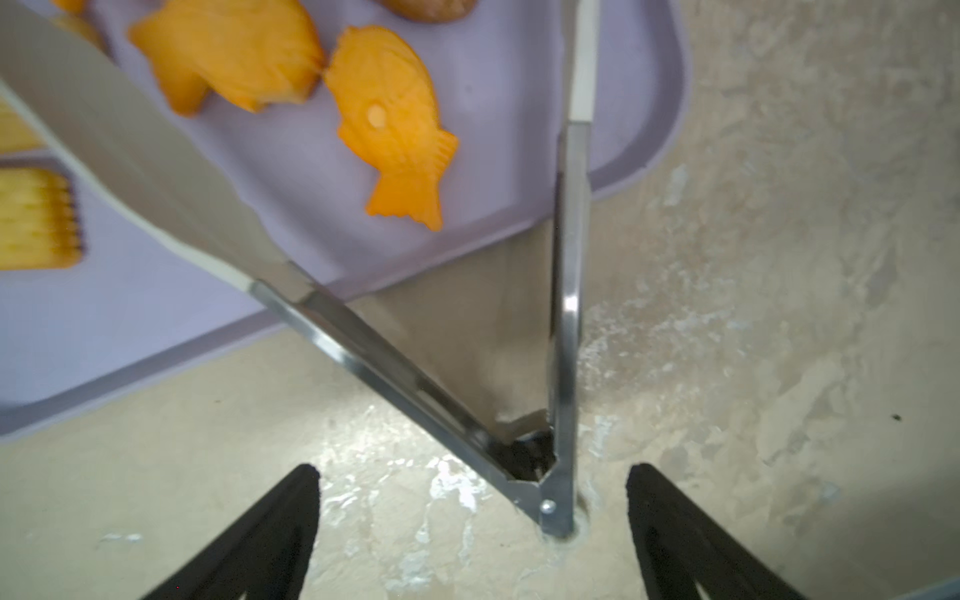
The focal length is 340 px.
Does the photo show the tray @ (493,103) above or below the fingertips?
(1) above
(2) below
1
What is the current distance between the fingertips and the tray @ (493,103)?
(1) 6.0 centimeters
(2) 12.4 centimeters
2
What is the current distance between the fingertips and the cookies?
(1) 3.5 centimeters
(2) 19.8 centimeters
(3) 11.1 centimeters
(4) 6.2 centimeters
3
